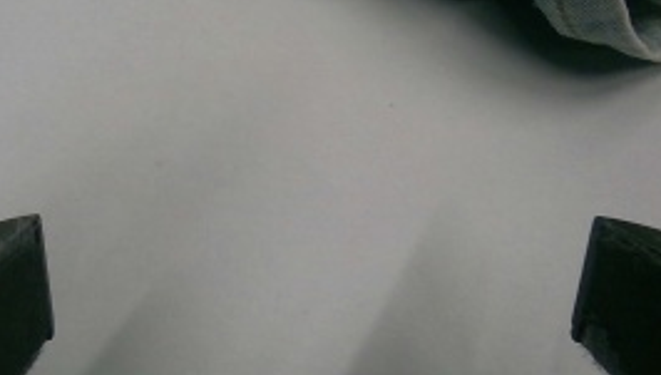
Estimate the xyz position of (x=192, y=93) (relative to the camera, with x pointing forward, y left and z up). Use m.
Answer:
(0.156, 0.041, 0.028)

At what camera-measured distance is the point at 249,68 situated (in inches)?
6.59

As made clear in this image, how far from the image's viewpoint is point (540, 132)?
18.3 cm

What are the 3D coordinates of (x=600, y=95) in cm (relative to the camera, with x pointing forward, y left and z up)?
(20.1, -9.3, 3.2)

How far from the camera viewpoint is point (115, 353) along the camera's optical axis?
11.1 cm

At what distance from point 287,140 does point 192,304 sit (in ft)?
0.184

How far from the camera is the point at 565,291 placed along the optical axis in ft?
0.495

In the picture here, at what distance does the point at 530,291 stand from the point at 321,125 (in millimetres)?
73

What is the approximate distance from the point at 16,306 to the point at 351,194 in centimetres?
9.7

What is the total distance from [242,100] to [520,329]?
98 mm

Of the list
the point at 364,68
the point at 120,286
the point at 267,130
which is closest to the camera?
the point at 120,286

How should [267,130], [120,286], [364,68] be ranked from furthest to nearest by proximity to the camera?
[364,68], [267,130], [120,286]

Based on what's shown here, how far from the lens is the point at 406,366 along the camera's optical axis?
0.418ft

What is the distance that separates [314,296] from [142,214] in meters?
0.047

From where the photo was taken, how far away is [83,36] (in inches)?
6.21

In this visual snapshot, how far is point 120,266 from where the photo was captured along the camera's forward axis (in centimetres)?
12.2

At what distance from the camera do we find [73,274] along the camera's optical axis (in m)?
0.118

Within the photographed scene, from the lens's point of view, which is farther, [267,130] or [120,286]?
[267,130]

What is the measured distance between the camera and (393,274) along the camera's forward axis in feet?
0.460

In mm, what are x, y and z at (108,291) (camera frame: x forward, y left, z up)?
(118, 51, -24)

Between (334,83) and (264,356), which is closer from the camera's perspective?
(264,356)

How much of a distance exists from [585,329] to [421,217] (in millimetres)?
63
